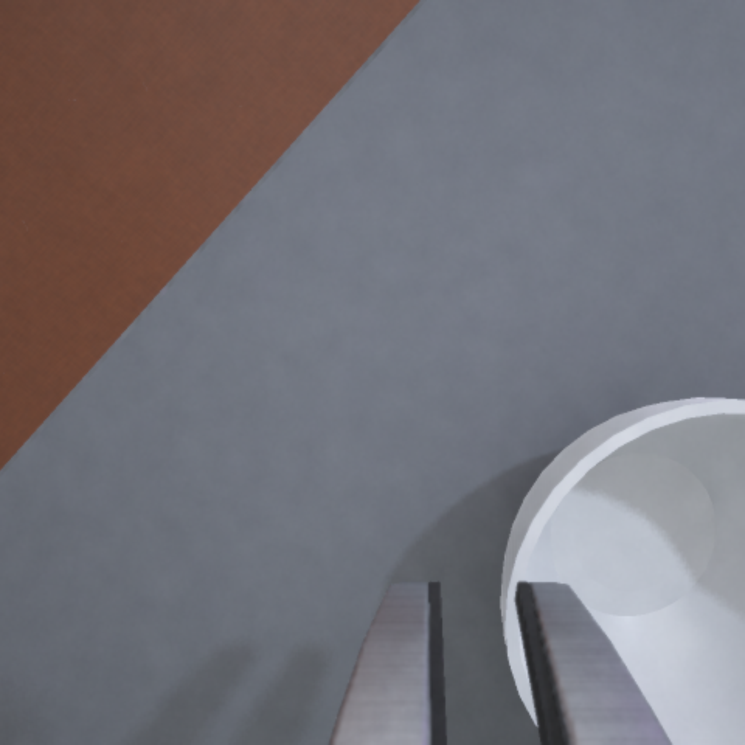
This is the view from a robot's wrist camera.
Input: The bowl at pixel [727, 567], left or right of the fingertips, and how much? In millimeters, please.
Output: 87 mm right
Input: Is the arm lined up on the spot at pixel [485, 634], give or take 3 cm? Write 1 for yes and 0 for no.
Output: 0
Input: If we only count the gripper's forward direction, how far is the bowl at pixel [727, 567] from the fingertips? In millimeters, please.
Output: 48 mm
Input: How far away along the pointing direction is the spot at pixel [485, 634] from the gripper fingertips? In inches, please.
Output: 1.6 in
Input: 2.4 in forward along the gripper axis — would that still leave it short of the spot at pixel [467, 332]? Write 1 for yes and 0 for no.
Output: 1
